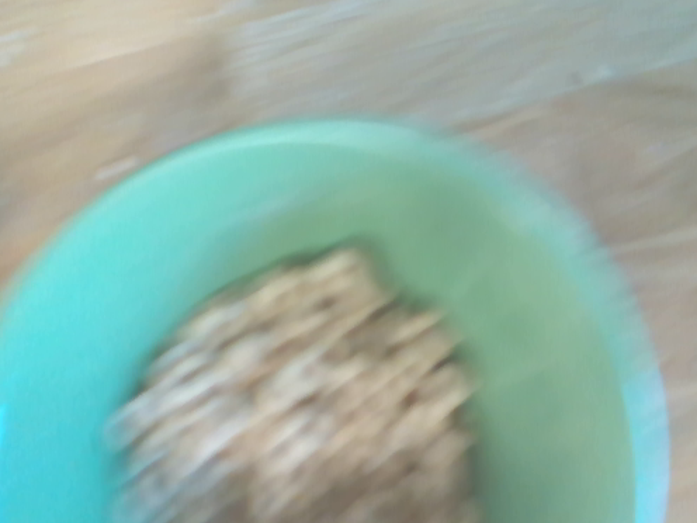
The spot at (94, 20) lies at roughly 28.5 centimeters from the camera.
In camera coordinates, the spot at (56, 47) has a depth of 28.5 centimeters.
The depth of the spot at (193, 121) is 27.7 centimeters.
Relative to the camera, the spot at (567, 6) sits at a depth of 27.3 centimeters.
In this image, the depth of the spot at (181, 362) is roughly 25.6 centimeters.
